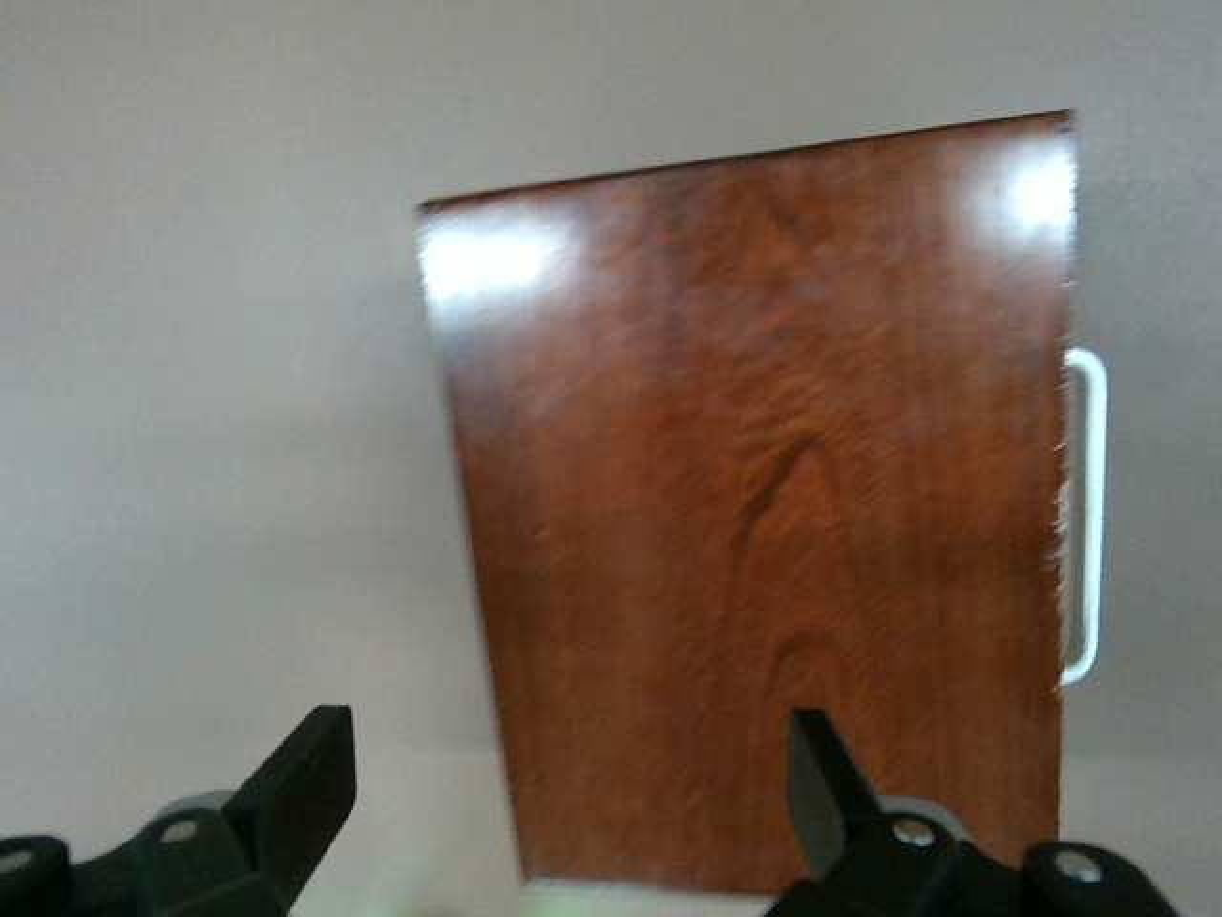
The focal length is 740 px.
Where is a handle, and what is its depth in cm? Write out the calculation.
Pixel: (1089, 467)
Edges: (1082, 677), (1085, 350)
Size in the image = sqrt((1085 - 1082)^2 + (677 - 350)^2) = 327 px
True size ≈ 22.8 cm
Distance from the camera = focal length * true size / size in the image = 740 * 22.8 / 327 = 51.6 cm
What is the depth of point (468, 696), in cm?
61.9
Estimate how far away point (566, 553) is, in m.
0.341
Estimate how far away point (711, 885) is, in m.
0.366
